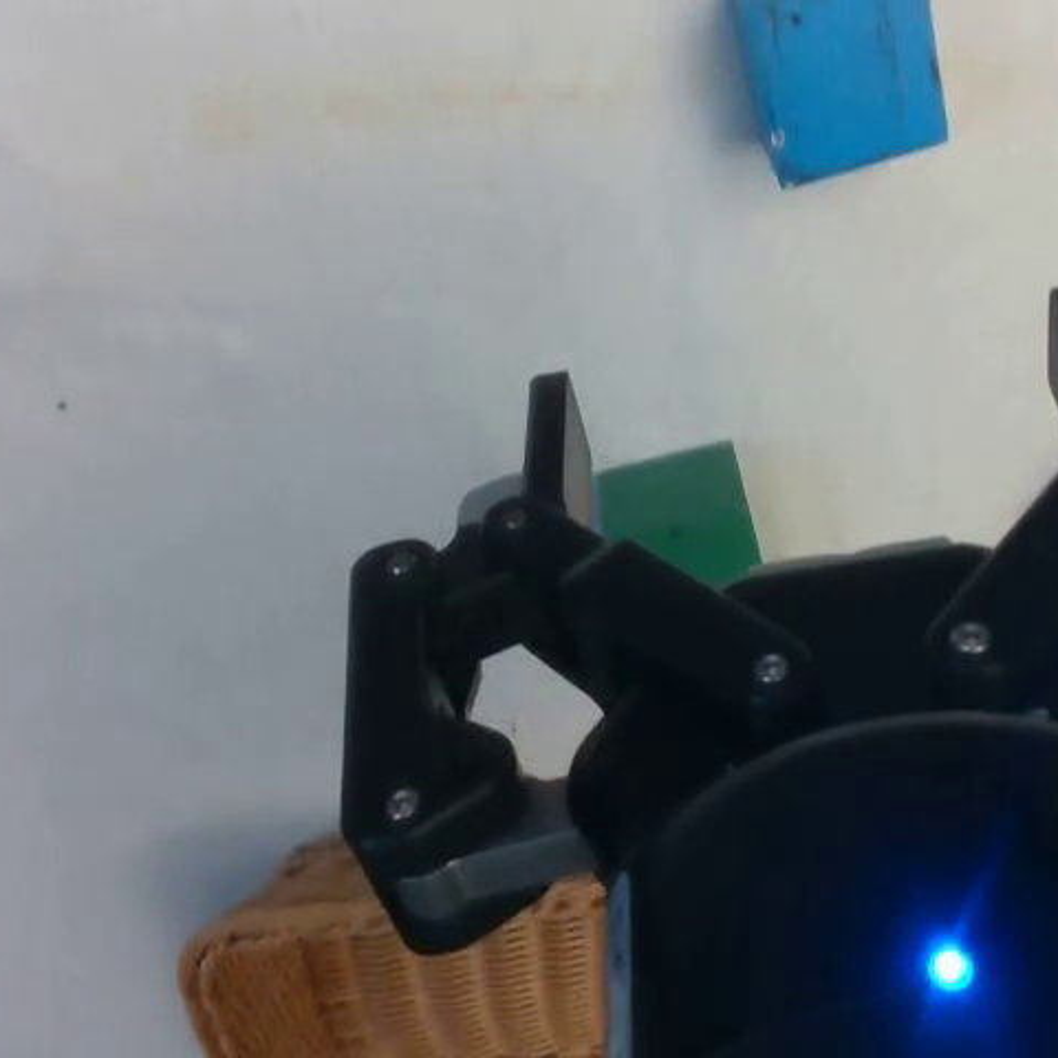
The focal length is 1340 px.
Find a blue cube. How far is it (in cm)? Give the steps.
Location: (843, 71)
Edges: (753, 95), (934, 60)
Span in pixels = √((934 - 753)² + (95 - 60)²) = 184 px
Physical span ≈ 5.0 cm
Depth = focal length × physical span / span in pixels = 1340 × 5.0 / 184 = 36.4 cm
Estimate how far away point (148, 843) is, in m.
0.564
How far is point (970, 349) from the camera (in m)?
0.468
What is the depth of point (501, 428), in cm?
47.4
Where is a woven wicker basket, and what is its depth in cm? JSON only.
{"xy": [303, 970], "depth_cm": 58.7}
